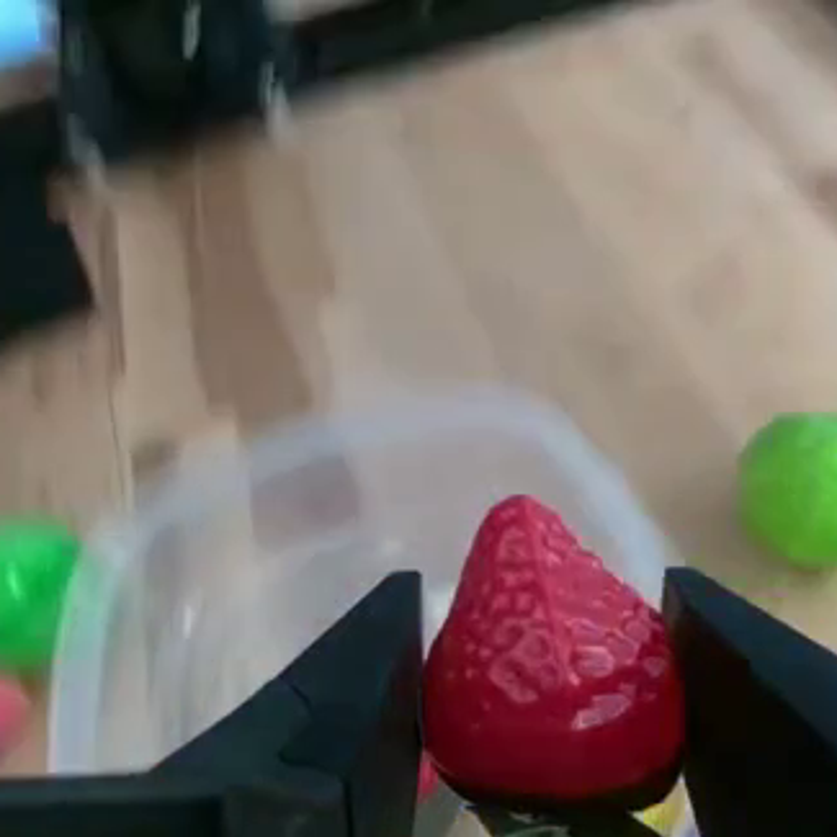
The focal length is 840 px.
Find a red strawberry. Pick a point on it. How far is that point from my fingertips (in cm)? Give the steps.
Where the fingertips would meet: pixel (555, 611), depth ≈ 10.9 cm
Red strawberry: pixel (552, 683), depth ≈ 8.4 cm
Ahead = object depth - fingertip depth = 8.4 - 10.9 = -2.5 cm
Right of the fingertips ≈ -0.3 cm
Down from the fingertips ≈ 0.3 cm
Straight-line distance = sqrt(ahead^2 + right^2 + down^2) = sqrt((-2.5)^2 + (-0.3)^2 + 0.3^2) = 2.5 cm
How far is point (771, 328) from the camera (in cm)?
34.3
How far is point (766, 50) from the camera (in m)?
0.477
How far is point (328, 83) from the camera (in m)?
0.502
